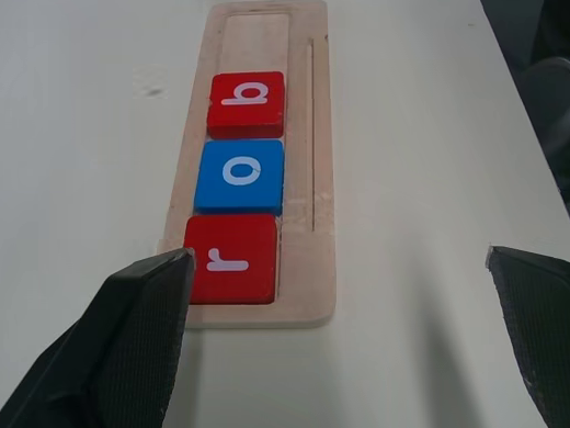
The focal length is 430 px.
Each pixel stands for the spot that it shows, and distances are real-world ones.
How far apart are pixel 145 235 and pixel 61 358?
8.8cm

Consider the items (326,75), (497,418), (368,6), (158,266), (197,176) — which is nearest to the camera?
(158,266)

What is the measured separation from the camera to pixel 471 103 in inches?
6.79

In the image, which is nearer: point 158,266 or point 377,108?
point 158,266

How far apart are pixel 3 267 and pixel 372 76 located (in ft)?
0.51

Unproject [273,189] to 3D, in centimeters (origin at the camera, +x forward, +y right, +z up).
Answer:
(14.2, -0.4, 0.8)

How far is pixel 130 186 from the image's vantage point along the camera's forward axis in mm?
162

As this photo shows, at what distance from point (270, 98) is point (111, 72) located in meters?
0.08

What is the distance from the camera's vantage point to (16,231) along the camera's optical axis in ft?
0.51

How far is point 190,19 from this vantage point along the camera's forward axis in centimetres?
21.5

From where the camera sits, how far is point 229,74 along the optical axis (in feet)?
0.58

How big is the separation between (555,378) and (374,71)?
143mm

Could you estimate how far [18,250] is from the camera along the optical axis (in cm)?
15.1

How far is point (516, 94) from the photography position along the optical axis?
0.574 feet

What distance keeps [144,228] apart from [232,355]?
0.06 meters

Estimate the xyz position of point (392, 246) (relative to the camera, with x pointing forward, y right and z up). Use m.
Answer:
(0.139, 0.035, -0.011)

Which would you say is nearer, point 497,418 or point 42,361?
point 42,361

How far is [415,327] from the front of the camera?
124 millimetres

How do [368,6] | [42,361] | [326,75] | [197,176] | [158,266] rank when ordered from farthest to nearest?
1. [368,6]
2. [326,75]
3. [197,176]
4. [158,266]
5. [42,361]

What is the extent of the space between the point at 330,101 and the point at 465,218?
6.9 cm

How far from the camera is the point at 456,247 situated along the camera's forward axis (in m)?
0.14

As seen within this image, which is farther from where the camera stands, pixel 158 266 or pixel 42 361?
pixel 158 266

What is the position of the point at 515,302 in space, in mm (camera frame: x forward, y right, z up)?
(88, 49, -19)
